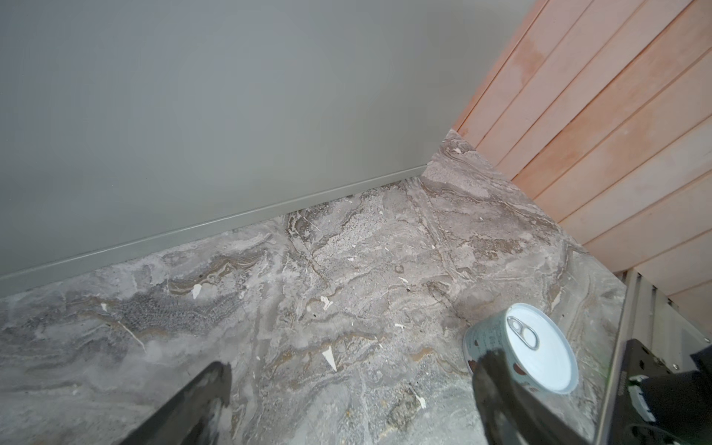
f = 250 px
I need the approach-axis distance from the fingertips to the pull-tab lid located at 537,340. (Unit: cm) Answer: ~10.4 centimeters
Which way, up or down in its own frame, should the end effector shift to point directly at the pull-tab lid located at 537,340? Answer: down
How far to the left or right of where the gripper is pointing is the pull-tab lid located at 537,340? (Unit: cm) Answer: 18.2 centimeters right
